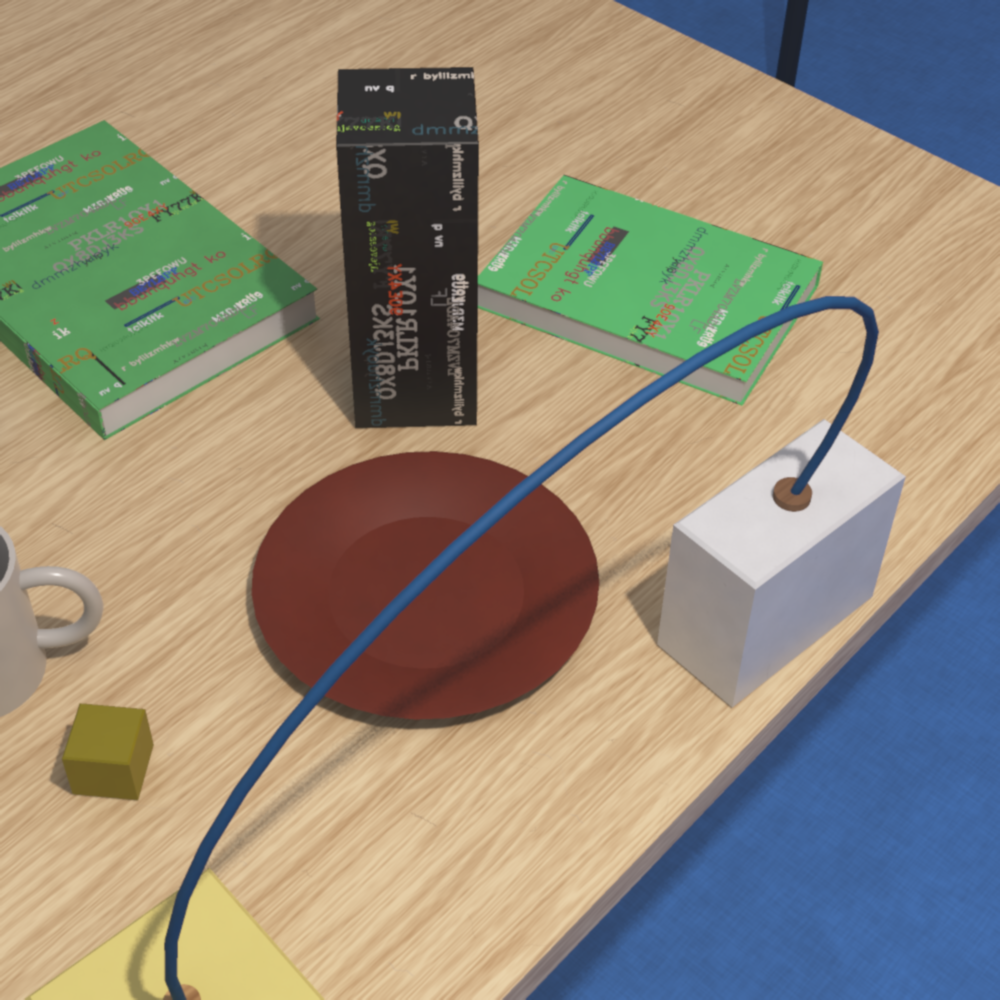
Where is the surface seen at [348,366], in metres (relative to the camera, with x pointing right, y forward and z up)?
(-0.095, 1.071, 0.083)

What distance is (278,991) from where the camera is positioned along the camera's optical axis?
0.735 m

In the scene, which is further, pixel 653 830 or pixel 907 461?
pixel 907 461

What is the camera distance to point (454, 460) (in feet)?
3.271

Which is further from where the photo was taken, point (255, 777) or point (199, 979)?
point (199, 979)

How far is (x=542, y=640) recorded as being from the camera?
0.914 metres

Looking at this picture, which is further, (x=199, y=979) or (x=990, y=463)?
(x=990, y=463)

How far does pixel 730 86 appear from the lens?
1.281 m

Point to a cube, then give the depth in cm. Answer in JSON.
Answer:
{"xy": [108, 751], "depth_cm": 83.7}

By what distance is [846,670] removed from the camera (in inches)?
69.53

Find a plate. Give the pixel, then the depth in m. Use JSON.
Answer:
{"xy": [460, 619], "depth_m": 0.932}

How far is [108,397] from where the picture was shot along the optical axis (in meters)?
1.013

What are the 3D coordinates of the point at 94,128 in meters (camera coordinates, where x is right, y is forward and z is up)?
(-0.282, 1.191, 0.258)

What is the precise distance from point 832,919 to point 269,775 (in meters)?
0.859

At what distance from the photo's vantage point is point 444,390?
3.326 feet

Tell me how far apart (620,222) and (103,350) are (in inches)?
13.68

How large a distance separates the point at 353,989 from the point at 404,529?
27.9 cm

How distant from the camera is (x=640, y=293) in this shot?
1.090m

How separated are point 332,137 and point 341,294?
0.563 feet
